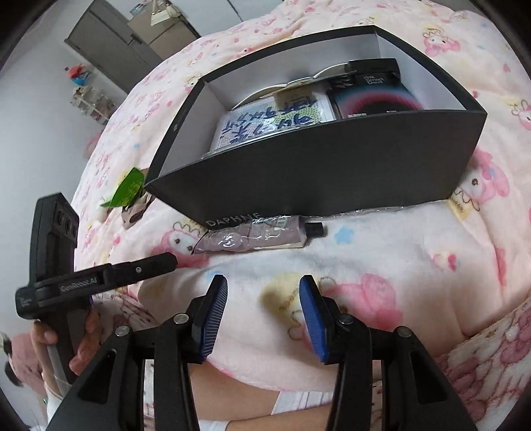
Please report the distance between the lens and the blanket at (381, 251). Give it in centimeters. Number only.
15

If you stretched a string from the tube at (259, 236) straight to the box at (315, 175), how long would it be? Give it in centimeters. Number only.
9

which of the tube and the box does the camera see from farther away
tube

